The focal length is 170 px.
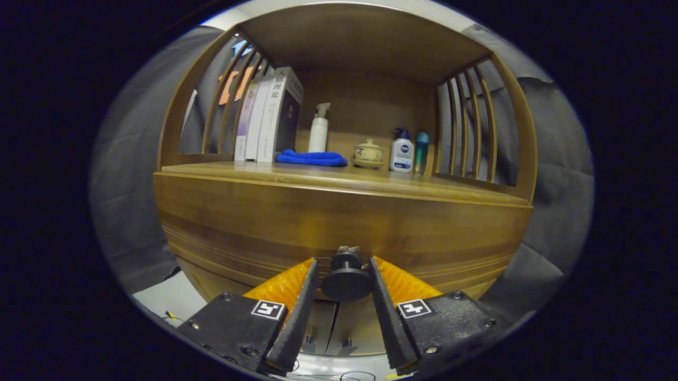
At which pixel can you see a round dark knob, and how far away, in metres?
[347, 279], 0.105 metres

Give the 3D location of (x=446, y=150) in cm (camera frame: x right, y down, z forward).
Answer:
(28.2, -13.7, 39.3)

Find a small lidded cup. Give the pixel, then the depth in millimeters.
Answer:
(368, 152), 384 millimeters

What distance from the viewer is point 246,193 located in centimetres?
12.2

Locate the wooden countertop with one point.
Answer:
[413, 182]

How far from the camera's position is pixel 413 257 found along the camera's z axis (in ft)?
0.45

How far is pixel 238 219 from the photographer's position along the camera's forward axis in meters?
0.13

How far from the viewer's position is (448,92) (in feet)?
1.06

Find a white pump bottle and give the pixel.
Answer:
(318, 129)

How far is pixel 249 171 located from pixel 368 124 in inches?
15.76

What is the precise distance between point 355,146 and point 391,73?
0.32 metres

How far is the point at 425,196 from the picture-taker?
12.5cm

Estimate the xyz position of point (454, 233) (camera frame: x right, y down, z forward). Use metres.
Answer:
(0.104, 0.043, 0.131)

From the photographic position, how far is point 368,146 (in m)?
0.38

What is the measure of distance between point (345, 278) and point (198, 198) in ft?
0.53

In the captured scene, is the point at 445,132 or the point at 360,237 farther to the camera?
the point at 445,132

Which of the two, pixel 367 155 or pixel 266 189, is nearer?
pixel 266 189

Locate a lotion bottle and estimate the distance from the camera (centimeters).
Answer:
(402, 152), 41.9 centimeters

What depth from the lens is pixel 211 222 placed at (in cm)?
12.9

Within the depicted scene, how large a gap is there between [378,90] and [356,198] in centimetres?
47.4

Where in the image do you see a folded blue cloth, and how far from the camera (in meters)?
[312, 157], 0.325 meters

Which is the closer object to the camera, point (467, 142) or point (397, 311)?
point (397, 311)

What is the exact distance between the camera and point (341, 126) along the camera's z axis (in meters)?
0.44
